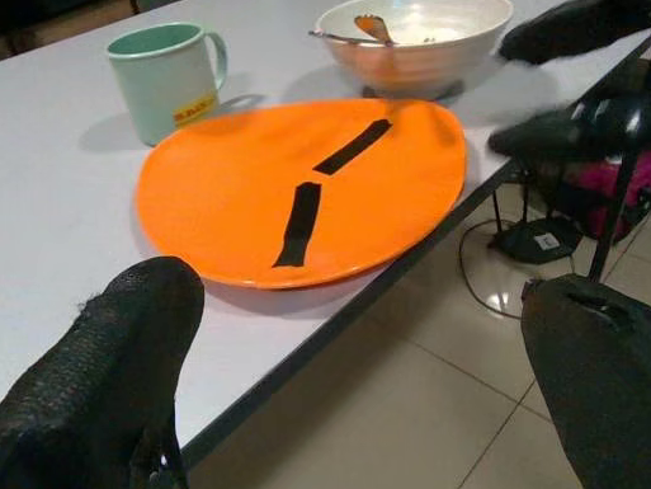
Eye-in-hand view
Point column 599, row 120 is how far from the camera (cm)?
22.5
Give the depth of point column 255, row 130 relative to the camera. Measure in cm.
41.3
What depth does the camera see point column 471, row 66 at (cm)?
40.5
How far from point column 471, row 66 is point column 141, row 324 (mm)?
393
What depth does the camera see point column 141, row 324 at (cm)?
7.1
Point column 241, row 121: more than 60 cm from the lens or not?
no
